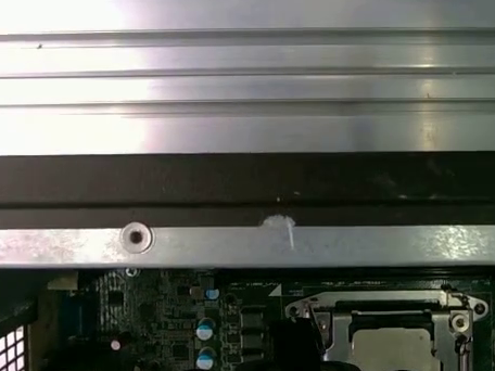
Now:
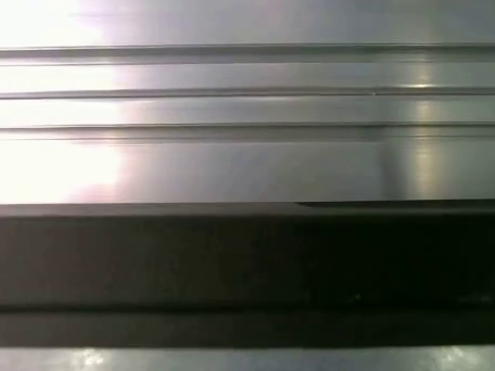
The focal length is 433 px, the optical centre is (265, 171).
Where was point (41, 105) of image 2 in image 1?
[155, 83]
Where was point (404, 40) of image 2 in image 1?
[481, 25]
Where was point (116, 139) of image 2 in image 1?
[222, 114]
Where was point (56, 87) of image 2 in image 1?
[169, 66]
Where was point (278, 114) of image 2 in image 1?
[367, 91]
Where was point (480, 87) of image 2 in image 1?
out of view
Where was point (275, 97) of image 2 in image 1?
[364, 76]
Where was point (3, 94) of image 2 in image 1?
[120, 73]
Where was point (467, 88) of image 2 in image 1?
out of view
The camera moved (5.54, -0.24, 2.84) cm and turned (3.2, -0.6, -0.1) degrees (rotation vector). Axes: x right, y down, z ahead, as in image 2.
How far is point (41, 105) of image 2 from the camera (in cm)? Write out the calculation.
Match in image 1: (155, 83)
Lens distortion: small
With the camera's turn undone = (155, 83) rotated by (-3.2, 0.6, 0.1) degrees = (161, 108)
Shift in x = 161 − 41 = 120 px
Pixels from centre = 161 − 265 = -104 px
Depth = (focal length × move right − pixels from centre × move ahead) / shift = (433 × 5.54 − (-104) × 2.84) / 120 = (2398.82 − (-295.36)) / 120 = 2694.18 / 120 = 22.5 cm
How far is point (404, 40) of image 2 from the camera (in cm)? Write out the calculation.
Match in image 1: (481, 25)
Lens distortion: small
With the camera's turn undone = (481, 25) rotated by (-3.2, 0.6, 0.1) degrees = (483, 51)
Shift in x = 483 − 404 = 79 px
Pixels from centre = 483 − 265 = 218 px
Depth = (focal length × move right − pixels from centre × move ahead) / shift = (433 × 5.54 − 218 × 2.84) / 79 = (2398.82 − 619.12) / 79 = 1779.7 / 79 = 22.5 cm
